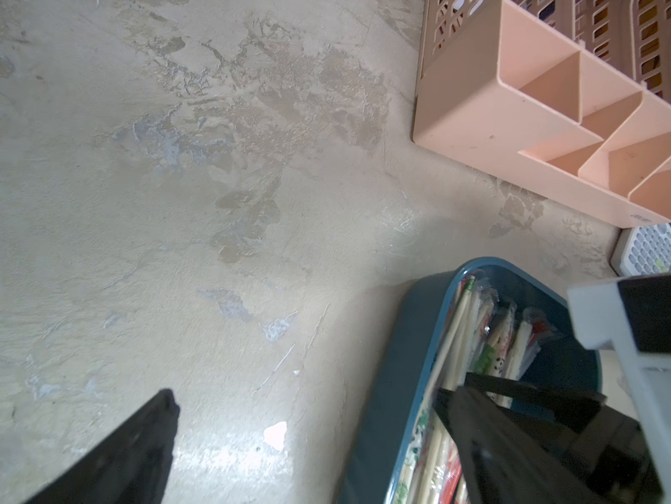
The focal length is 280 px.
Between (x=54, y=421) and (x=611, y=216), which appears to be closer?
(x=54, y=421)

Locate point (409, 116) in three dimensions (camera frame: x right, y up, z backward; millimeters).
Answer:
(72, 125, -279)

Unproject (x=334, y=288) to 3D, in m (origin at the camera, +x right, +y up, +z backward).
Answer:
(-0.002, -0.027, -0.232)

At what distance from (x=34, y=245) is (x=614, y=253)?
1.867 ft

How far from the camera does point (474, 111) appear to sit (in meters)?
0.215

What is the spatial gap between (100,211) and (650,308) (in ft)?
0.976

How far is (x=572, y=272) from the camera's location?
34.1 centimetres

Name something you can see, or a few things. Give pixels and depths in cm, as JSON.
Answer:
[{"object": "box", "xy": [400, 371], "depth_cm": 20.7}]

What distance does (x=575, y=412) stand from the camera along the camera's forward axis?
0.179m

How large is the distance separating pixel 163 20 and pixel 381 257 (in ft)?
0.811

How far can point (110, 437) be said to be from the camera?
0.223ft

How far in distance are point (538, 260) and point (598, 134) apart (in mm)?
124

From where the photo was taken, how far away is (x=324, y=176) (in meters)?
0.241

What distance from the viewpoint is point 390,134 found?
26.9 centimetres

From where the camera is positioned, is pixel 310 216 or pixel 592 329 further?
pixel 310 216

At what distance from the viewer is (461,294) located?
25.0 cm

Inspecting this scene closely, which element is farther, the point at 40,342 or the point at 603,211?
the point at 603,211

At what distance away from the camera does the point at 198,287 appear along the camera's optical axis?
0.643 feet
